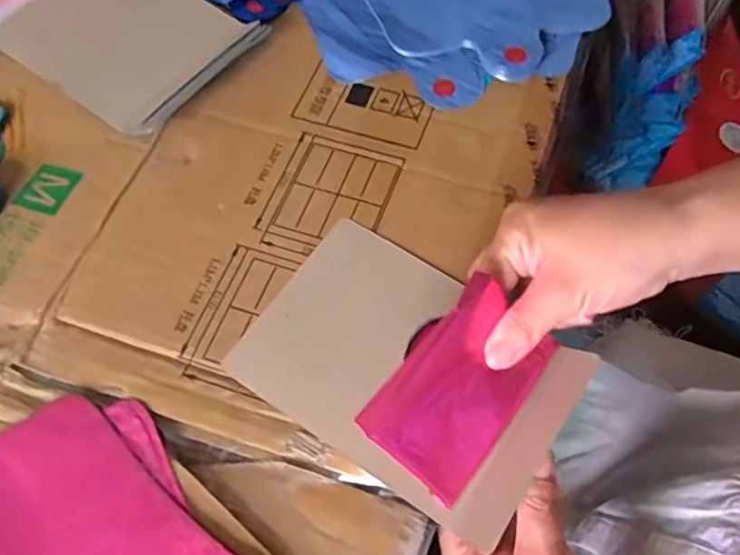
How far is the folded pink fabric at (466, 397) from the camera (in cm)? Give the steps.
Endpoints: (505, 293), (389, 456)
Physical span ≈ 9.9 cm
Apparent span = √((505 - 389)² + (456 - 293)²) = 200 px
Focal length ≈ 570 px
Distance from the camera = focal length × physical span / apparent span = 570 × 9.9 / 200 = 28.2 cm
